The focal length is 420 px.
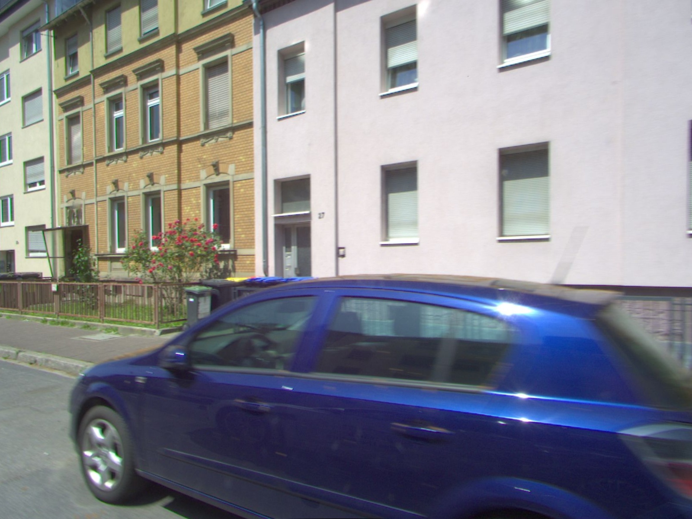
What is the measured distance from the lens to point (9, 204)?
67.6 ft

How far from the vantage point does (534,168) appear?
26.4ft

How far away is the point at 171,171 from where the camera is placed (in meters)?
13.1

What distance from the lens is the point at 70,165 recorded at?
16.4m

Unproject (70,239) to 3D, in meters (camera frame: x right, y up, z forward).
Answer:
(-10.92, 0.77, 16.64)

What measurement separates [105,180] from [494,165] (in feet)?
43.7

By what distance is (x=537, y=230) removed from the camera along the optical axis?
26.2 ft

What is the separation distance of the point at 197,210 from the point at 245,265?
2502 millimetres

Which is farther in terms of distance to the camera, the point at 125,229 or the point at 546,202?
the point at 125,229

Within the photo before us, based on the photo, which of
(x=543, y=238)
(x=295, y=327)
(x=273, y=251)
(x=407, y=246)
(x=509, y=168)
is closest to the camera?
(x=295, y=327)

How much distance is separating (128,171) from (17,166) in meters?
9.06

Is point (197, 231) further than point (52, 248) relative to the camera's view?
No

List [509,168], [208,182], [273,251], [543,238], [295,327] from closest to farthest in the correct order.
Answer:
1. [295,327]
2. [543,238]
3. [509,168]
4. [273,251]
5. [208,182]

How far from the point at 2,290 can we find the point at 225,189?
7502 mm

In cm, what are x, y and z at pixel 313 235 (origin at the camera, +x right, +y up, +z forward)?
(-79, 55, 1020)

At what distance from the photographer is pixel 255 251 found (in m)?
11.4

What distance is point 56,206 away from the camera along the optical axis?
55.8 feet

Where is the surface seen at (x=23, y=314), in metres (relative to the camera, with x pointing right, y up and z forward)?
(-9.04, -1.49, 11.70)

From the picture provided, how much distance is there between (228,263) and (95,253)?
6.99 m

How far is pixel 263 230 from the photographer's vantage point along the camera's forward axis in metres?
11.0

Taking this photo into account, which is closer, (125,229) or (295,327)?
(295,327)

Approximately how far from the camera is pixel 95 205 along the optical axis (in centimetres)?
1557

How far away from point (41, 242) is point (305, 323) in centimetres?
1930
